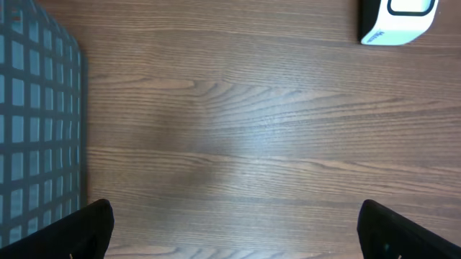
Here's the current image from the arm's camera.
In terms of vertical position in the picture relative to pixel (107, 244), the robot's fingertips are further up.
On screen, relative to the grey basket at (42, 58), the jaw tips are lower.
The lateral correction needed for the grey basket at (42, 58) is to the left.
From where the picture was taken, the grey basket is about 26.4 cm away.
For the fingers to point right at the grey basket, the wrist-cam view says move up.
